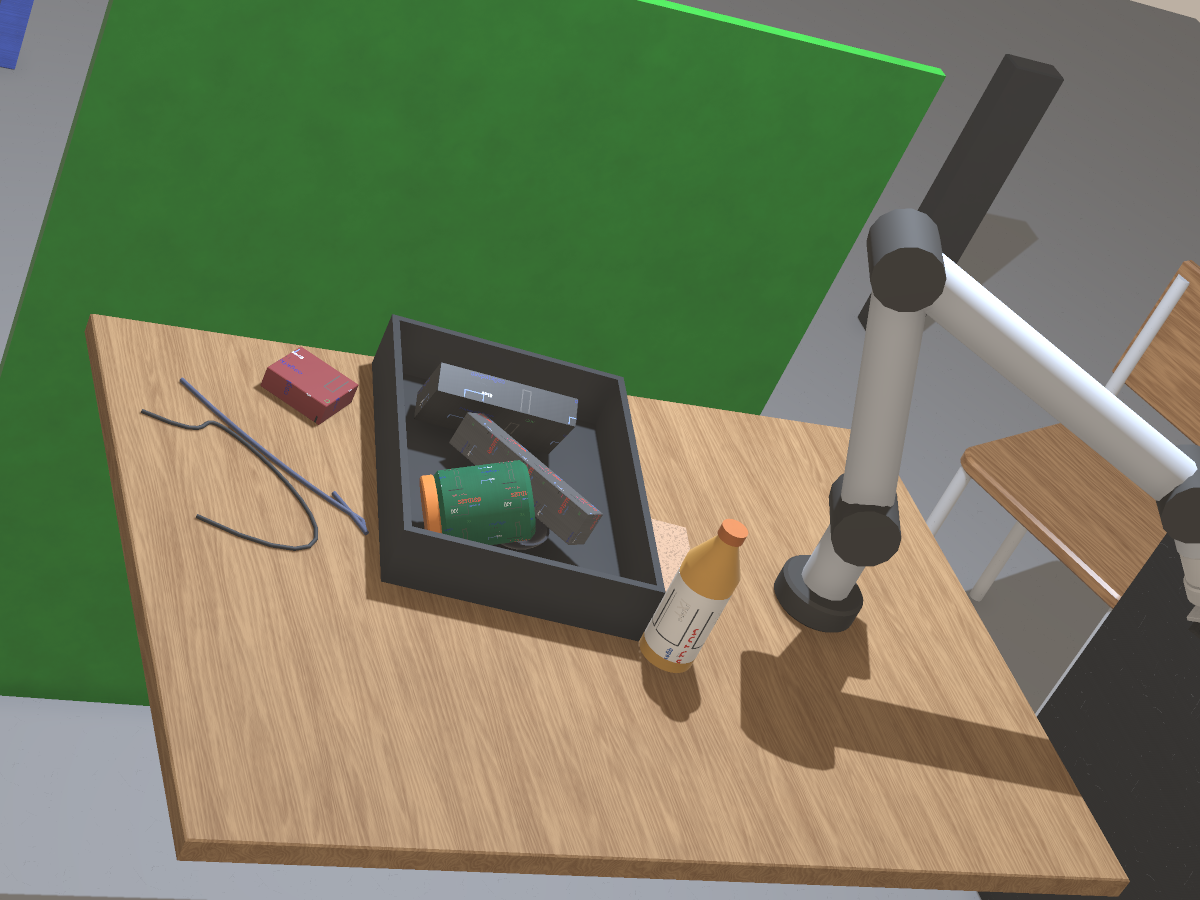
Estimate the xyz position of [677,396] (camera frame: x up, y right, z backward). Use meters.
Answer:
(0.079, 0.114, -3.194)

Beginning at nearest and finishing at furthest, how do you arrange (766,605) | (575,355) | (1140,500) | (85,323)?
(766,605), (85,323), (575,355), (1140,500)

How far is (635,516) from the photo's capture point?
2488 mm

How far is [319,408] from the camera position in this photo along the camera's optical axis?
2.474 m

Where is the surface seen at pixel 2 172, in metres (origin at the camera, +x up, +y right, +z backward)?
(0.546, -1.175, -4.278)

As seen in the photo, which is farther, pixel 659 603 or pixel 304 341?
pixel 304 341

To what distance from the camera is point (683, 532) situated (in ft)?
8.393

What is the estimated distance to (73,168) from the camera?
2.661 metres

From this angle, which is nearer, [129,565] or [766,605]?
[129,565]

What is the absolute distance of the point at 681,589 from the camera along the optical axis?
91.86 inches

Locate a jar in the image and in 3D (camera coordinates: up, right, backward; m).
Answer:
(480,503), at (-0.057, -0.128, -2.331)

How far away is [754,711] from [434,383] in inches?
20.71

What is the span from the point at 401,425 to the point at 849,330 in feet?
9.419

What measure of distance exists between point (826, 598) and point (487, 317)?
71.0 cm

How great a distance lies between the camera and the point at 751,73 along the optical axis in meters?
2.851

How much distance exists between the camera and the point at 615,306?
9.998 feet

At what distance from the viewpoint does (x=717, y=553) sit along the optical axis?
2309 mm

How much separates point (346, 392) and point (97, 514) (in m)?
0.685
